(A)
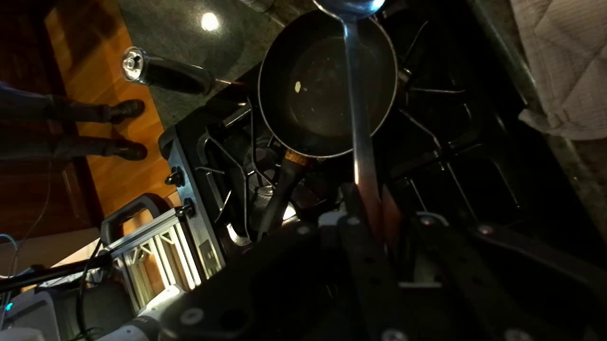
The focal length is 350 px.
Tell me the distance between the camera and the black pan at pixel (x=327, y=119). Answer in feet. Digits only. 1.6
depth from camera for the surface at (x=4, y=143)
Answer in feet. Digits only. 5.3
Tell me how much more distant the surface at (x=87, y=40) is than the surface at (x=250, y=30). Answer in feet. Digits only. 5.1
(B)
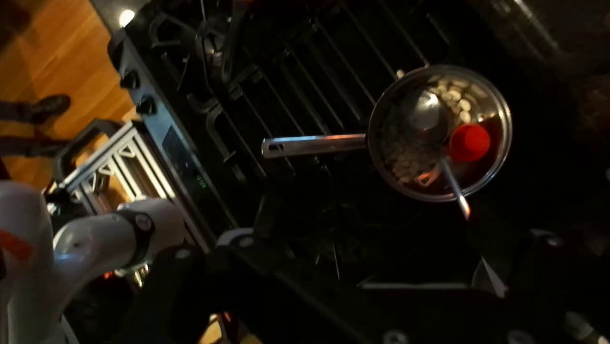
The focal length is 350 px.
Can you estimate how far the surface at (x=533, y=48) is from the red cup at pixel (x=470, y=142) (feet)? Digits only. 0.6
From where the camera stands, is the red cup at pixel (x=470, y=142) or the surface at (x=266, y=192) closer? red cup at pixel (x=470, y=142)
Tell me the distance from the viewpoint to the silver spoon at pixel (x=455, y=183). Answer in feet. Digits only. 1.6
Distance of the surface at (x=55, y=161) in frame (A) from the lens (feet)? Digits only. 6.9
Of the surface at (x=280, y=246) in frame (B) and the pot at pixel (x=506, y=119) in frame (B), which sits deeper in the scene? surface at (x=280, y=246) in frame (B)
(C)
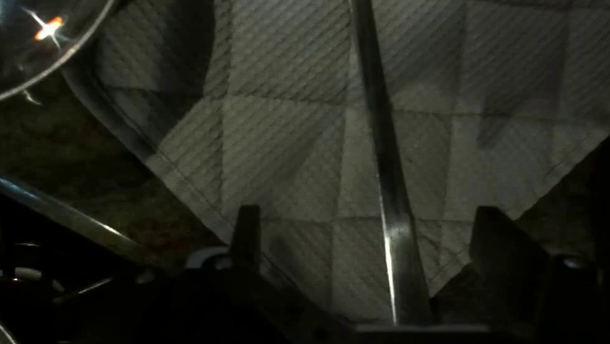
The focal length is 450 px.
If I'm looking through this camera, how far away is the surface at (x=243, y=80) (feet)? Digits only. 0.6
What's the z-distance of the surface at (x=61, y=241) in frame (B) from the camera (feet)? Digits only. 2.0
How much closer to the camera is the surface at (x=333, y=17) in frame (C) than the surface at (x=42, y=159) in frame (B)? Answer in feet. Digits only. 6.0
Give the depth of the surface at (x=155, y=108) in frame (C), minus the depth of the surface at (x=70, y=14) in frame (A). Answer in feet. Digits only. -6.8
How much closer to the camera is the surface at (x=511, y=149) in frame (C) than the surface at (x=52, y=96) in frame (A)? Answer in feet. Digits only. 5.2
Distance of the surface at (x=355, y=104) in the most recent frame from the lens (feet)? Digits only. 0.6
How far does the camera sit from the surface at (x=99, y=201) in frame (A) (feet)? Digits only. 7.2
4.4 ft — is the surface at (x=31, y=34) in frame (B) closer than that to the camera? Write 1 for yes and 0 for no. 0
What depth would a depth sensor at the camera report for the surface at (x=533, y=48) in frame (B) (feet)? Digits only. 1.8
